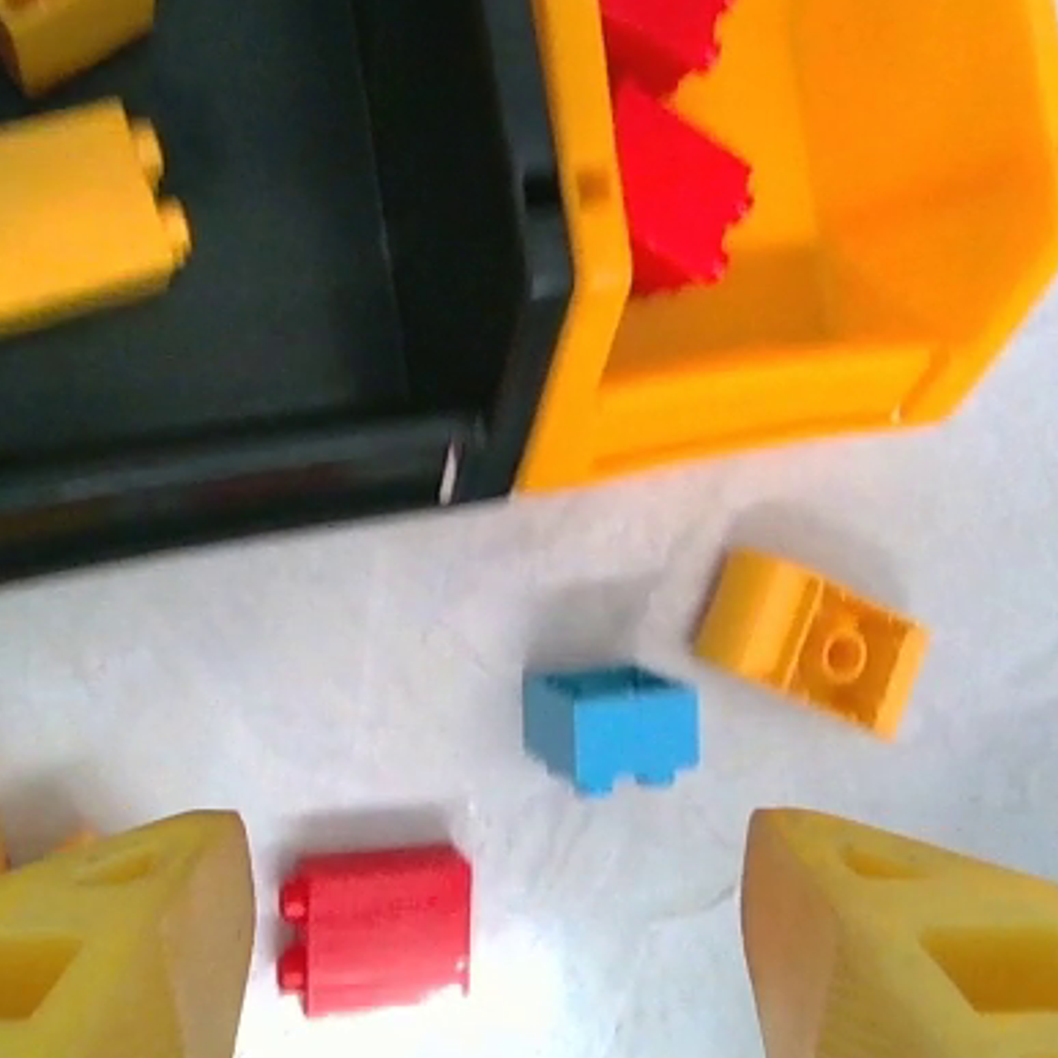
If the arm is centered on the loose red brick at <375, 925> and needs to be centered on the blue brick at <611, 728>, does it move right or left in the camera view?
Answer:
Right
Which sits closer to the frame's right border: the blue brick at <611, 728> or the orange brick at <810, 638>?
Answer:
The orange brick
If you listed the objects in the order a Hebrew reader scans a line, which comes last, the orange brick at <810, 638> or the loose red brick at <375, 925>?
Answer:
The loose red brick
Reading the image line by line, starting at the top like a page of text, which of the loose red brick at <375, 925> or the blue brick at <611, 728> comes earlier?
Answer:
The blue brick
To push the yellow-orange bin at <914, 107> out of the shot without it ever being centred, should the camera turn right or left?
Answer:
Left
